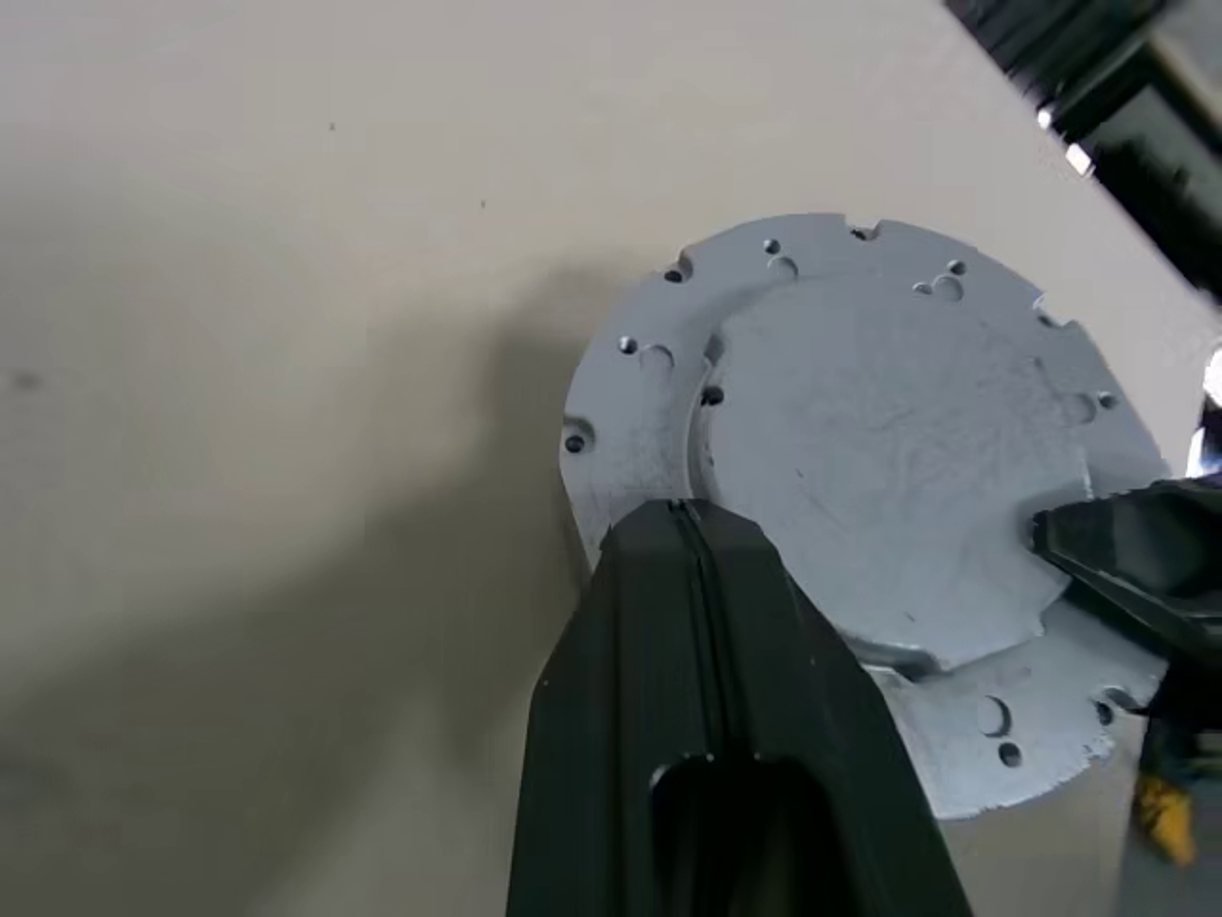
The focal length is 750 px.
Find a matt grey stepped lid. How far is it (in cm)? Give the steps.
Position in the image: (896, 442)
Edge pixels: (629, 294), (1158, 674)
Size in the image = sqrt((1158 - 629)**2 + (674 - 294)**2) = 651 px
Physical size ~ 9.9 cm
Distance = focal length * physical size / size in the image = 750 * 9.9 / 651 = 11.4 cm
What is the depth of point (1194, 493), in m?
0.11
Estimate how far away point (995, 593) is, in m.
0.10
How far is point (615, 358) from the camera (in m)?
0.12
